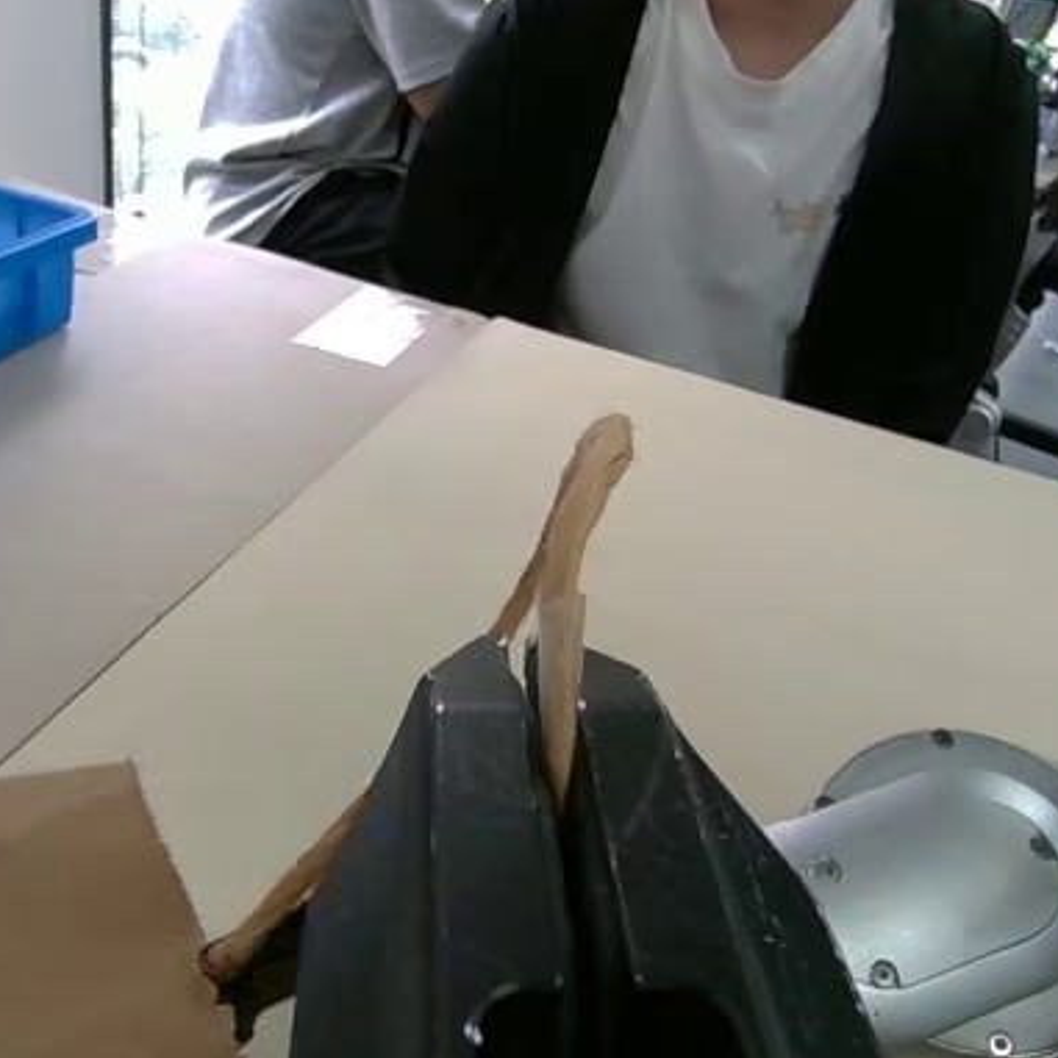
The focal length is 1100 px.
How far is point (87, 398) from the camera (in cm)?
53.8
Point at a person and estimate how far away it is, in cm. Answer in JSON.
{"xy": [765, 145], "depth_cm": 84.6}
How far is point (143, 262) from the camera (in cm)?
70.7
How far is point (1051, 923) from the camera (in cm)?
19.4
